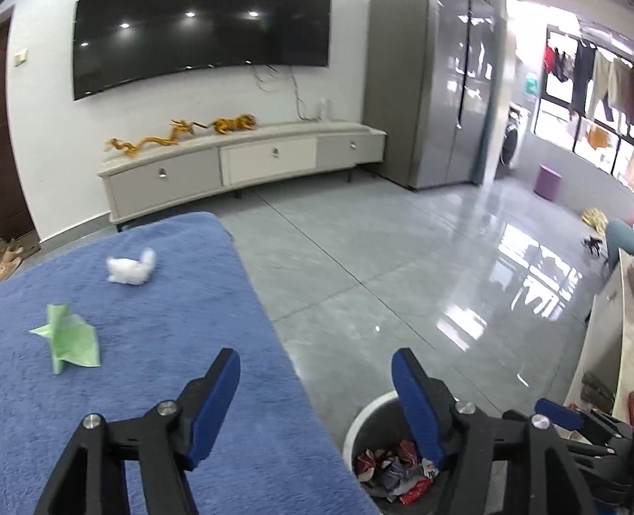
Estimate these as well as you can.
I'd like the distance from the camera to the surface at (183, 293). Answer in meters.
0.292
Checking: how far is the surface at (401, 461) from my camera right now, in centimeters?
42.3
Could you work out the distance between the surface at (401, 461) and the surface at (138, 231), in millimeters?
644
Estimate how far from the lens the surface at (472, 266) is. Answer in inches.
46.9
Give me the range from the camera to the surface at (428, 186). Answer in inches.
75.6
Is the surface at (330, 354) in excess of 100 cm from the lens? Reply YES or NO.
NO
